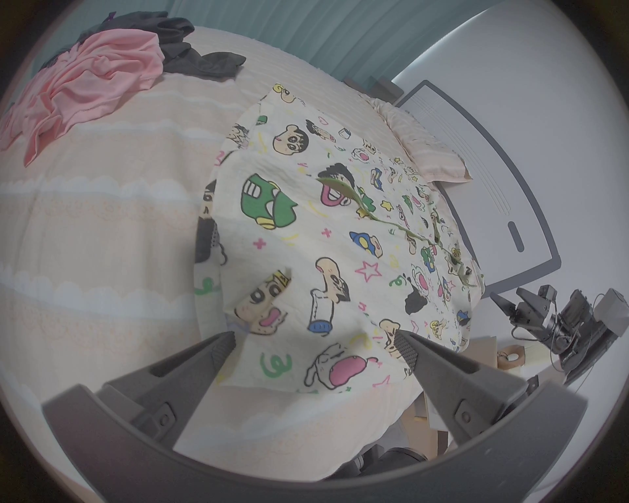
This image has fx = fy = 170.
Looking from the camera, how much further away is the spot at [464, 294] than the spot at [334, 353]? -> 181 millimetres
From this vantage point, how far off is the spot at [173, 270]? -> 81 millimetres
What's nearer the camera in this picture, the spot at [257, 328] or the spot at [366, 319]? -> the spot at [257, 328]
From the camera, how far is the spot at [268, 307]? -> 97 millimetres
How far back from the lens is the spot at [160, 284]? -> 74 millimetres
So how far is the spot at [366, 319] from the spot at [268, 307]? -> 85 millimetres
